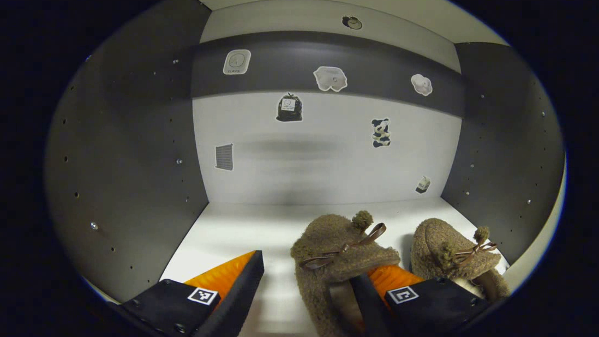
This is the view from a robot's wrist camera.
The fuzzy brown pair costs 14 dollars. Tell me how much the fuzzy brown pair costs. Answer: The fuzzy brown pair costs 14 dollars.
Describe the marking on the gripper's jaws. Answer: Each jaw has a small square black-and-white marker, like a printed code, on it.
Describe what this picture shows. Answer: A fisheye view shows a gripper with black and orange fingers by two fuzzy brown shoe-like items with bows and pom-poms, in a white and dark grey compartment with stickers on its back wall.
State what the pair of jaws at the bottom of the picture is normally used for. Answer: They are used for gripping and picking up objects.
Report the depth value at the back panel at (325, 166). (in mm) Just the number. Answer: 271
What is the distance between the camera and the point at (338, 121)? (in mm) Just the number. Answer: 238
At what distance from the camera does the point at (238, 231) appear? (in mm) Just the number. Answer: 233
